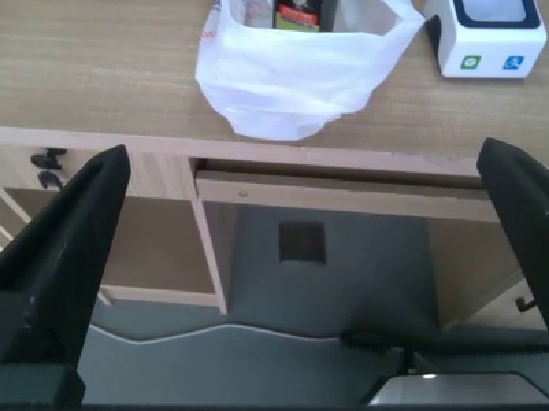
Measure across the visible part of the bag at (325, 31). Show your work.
Real size ≈ 19.3 cm
Opposite edges: (203, 31), (415, 31)
Size in the image = 415 - 203 = 212 px
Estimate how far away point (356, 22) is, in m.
0.482
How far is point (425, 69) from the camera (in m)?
0.485
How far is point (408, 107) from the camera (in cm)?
45.4
